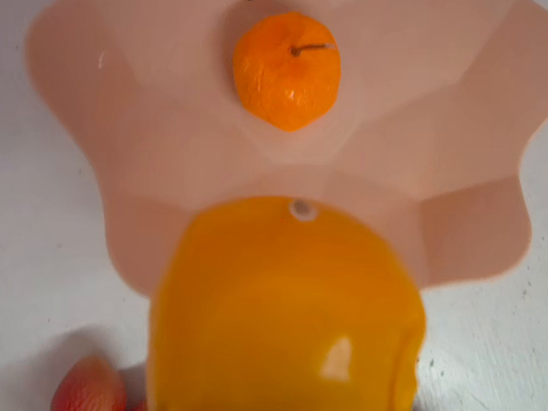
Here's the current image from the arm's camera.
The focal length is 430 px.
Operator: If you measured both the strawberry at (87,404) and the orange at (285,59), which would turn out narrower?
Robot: The strawberry
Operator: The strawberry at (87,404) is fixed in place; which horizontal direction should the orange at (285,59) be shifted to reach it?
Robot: Left
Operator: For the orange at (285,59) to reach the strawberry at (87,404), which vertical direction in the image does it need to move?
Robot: Down
